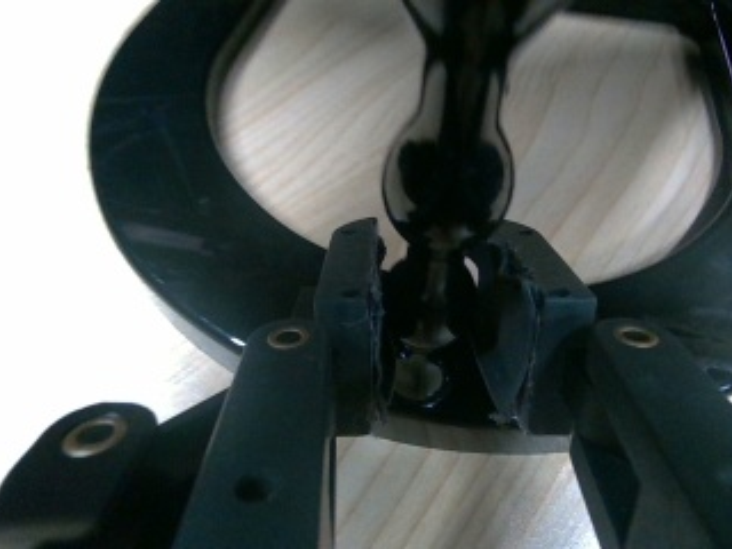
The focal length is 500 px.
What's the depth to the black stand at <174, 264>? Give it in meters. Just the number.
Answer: 0.127
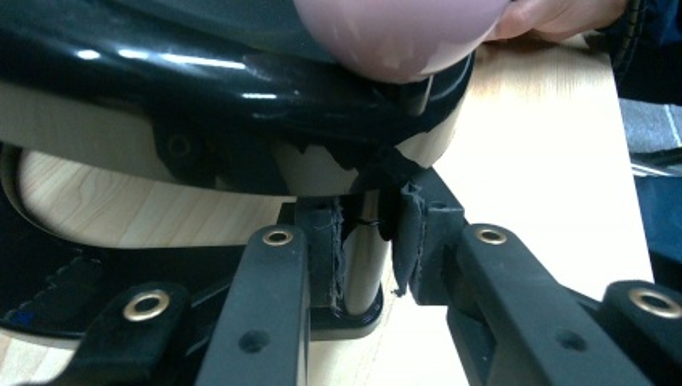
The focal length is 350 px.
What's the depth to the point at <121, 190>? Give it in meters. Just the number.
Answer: 0.184
